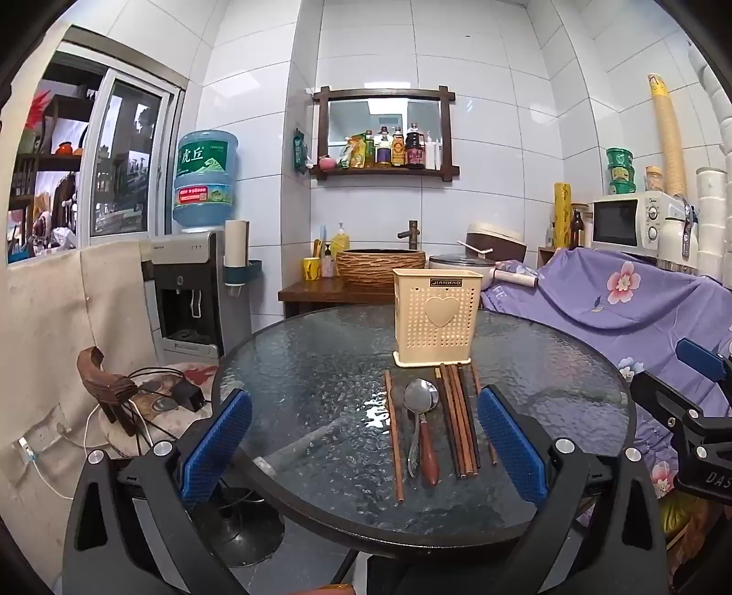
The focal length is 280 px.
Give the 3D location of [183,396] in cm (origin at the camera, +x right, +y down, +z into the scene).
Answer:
(-35.7, 17.4, 44.8)

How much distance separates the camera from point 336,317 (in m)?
0.736

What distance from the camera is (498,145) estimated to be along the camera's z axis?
1233mm

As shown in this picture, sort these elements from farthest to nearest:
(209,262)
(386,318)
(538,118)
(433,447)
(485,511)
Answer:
(538,118)
(209,262)
(386,318)
(433,447)
(485,511)

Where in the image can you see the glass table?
[320,357]

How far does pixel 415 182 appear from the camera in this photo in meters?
1.346

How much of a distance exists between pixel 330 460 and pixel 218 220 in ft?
3.295

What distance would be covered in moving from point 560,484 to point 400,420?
0.924ft

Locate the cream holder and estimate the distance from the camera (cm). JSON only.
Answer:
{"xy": [437, 318], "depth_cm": 43.5}

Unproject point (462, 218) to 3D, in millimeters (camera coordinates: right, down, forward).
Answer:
(508, -472, 1365)

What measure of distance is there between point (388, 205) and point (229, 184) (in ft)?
2.621

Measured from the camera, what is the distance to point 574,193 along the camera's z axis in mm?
1145

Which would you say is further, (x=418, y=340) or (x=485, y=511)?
(x=418, y=340)

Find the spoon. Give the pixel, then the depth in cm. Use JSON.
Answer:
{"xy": [422, 412], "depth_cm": 32.8}

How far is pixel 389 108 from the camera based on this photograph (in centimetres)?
125.1

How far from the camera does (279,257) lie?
3.618ft

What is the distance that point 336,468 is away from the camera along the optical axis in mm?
240

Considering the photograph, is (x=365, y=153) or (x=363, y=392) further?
(x=365, y=153)

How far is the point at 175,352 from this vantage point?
940 millimetres

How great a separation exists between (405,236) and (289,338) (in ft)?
2.900
